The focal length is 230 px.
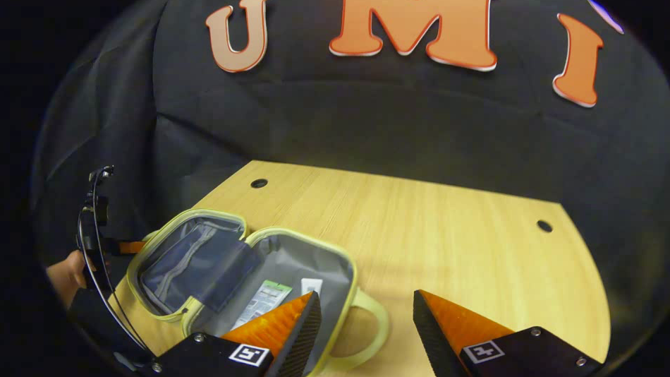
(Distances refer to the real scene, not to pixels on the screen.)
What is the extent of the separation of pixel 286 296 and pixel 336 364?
15.1cm

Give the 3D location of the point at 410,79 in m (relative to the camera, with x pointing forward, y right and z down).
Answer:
(0.454, 0.162, -0.285)

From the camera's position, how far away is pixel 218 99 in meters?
0.649

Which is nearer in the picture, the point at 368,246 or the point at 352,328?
the point at 352,328

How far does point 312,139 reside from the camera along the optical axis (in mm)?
677

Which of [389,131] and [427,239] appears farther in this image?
[389,131]

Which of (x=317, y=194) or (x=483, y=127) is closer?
(x=483, y=127)

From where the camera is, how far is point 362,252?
1.451 feet

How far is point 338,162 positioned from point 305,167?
5.07 inches

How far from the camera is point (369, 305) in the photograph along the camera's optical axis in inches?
12.90

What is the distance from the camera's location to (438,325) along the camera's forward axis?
86 mm

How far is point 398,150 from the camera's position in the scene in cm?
61.2

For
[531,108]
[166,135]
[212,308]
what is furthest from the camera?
[166,135]

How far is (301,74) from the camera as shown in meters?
0.528

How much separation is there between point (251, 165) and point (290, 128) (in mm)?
255

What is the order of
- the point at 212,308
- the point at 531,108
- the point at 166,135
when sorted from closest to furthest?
1. the point at 212,308
2. the point at 531,108
3. the point at 166,135

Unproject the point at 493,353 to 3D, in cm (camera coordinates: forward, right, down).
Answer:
(4.8, 5.7, 6.6)

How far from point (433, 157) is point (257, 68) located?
0.558 metres

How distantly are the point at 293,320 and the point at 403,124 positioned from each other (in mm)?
553

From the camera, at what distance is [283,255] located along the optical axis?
0.419 meters

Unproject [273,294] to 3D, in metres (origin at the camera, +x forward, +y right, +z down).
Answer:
(0.343, -0.108, 0.197)

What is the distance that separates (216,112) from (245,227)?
52.5 centimetres

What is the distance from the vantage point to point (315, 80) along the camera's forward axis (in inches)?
20.84
